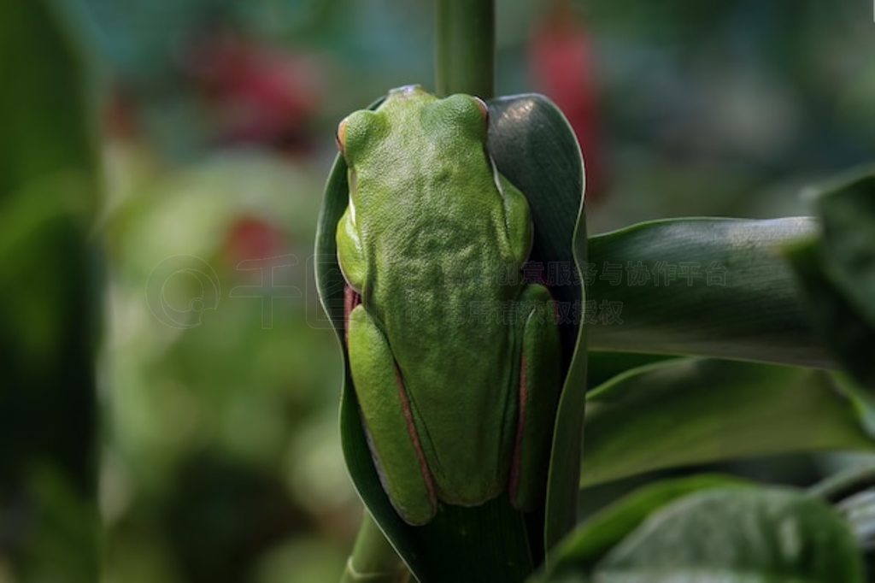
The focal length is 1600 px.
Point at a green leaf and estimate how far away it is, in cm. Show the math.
Pixel: (560, 245)
Edges: (456, 578), (525, 95)
Apparent size = √((525 - 456)² + (578 - 95)²) = 488 px
Actual size ≈ 8.6 cm
Depth = focal length · actual size / apparent size = 1600 · 8.6 / 488 = 28.2 cm
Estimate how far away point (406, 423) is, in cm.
29.2
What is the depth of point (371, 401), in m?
0.290
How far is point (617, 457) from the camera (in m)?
0.301
